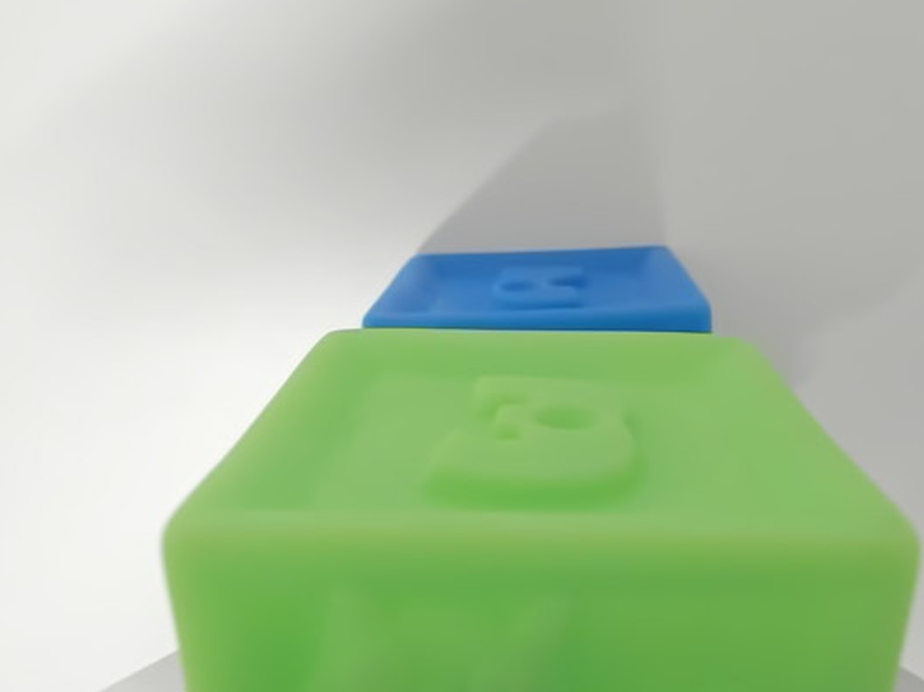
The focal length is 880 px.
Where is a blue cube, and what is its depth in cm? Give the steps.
Pixel: (629, 287)
Edges: (387, 289), (698, 289)
Size in pixels = 698 - 387 = 311 px
Physical size: about 5.4 cm
Distance from the camera = focal length * physical size / size in pixels = 880 * 5.4 / 311 = 15.3 cm
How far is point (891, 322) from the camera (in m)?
0.188
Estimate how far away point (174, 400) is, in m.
0.193
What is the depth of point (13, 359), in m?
0.190
